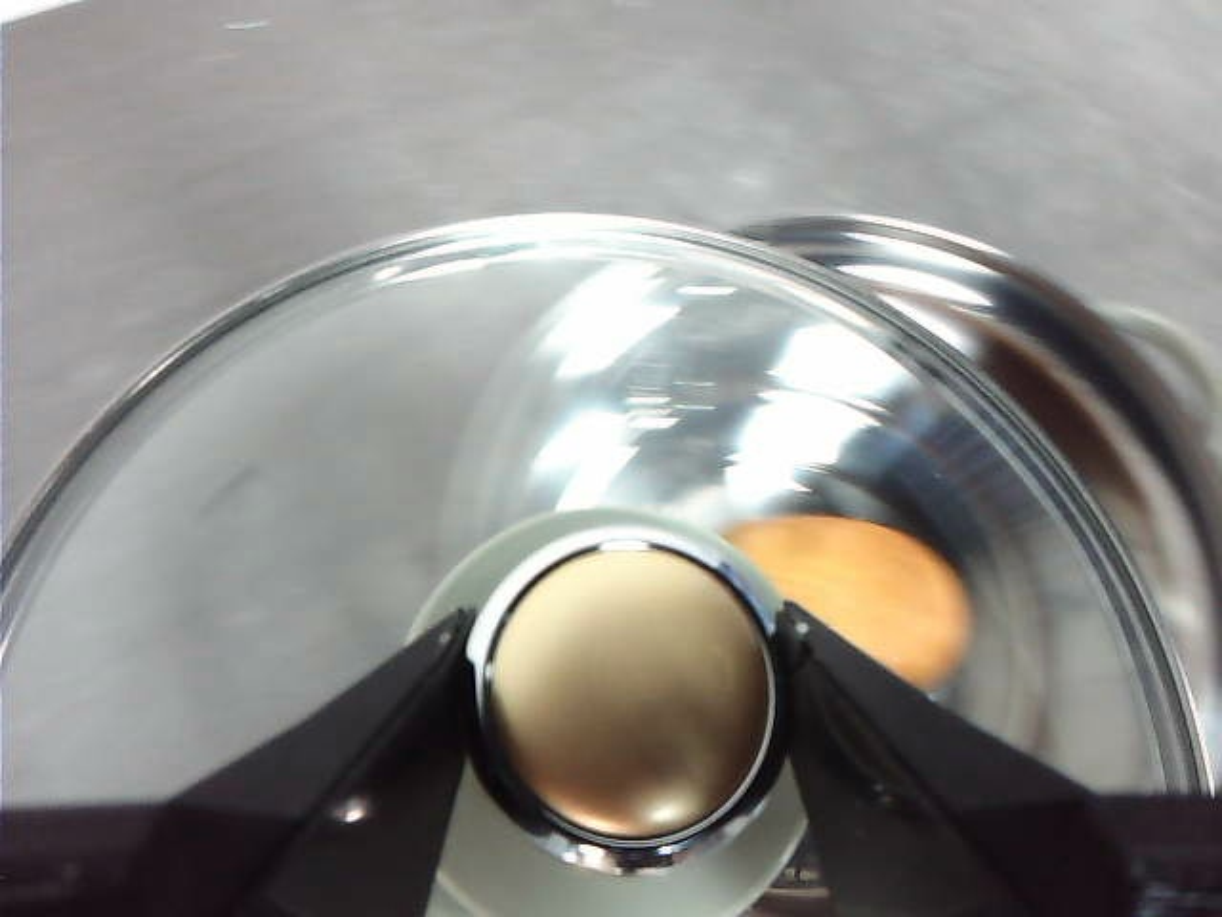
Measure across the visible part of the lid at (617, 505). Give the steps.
Physical span: about 22.1 cm
Opposite edges: (33, 513), (1087, 500)
Apparent span = sqrt((1087 - 33)^2 + (513 - 500)^2) = 1054 px
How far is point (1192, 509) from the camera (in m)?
0.26
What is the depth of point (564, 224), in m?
0.20
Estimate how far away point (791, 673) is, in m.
0.12
